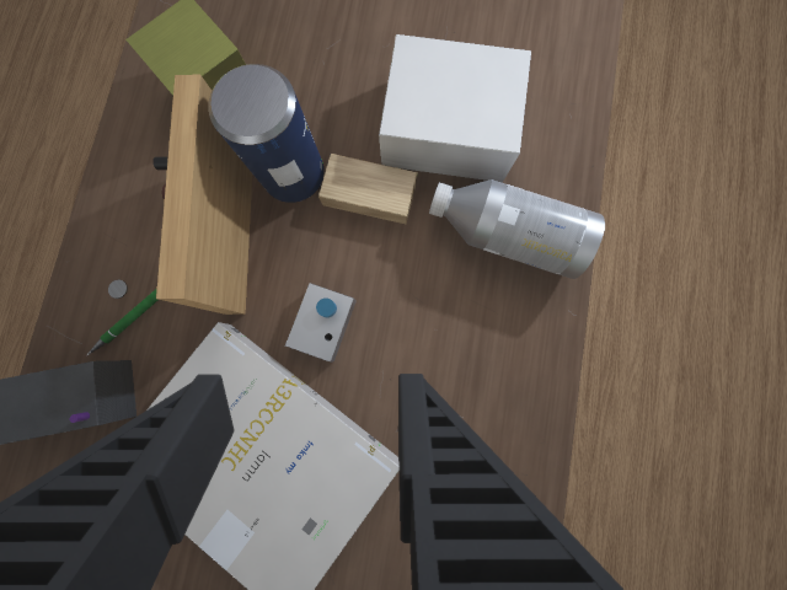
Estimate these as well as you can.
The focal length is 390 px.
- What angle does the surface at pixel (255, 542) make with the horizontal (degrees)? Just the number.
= 0
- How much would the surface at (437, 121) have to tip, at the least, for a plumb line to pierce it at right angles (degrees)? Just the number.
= 0
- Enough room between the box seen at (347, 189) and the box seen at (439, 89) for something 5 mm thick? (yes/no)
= Yes
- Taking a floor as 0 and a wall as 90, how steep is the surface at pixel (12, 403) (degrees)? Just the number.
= 0
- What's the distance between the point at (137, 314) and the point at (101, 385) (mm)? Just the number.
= 74
